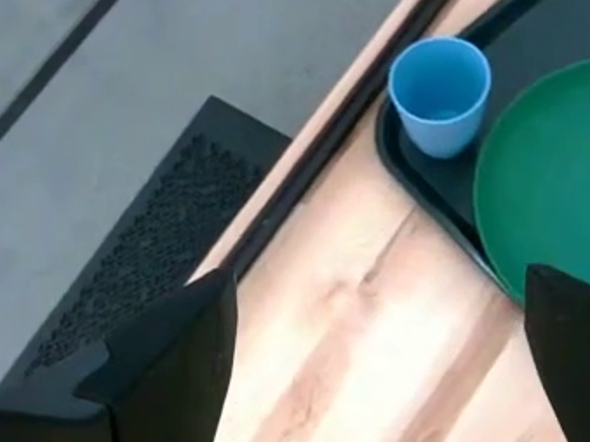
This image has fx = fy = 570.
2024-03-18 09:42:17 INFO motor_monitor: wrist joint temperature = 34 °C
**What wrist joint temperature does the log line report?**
The log line reports a wrist joint temperature of 34 °C.

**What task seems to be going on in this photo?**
A gripper seems to be handling or arranging tableware on a table.

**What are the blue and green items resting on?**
The blue cup and the green plate are resting on a dark tray.

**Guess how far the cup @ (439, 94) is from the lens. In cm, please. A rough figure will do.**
Approximately 50 cm.

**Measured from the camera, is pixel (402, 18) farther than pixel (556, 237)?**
Yep

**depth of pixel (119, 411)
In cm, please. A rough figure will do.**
6 cm.

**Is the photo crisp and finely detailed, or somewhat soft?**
The photo is somewhat soft, with little fine detail.

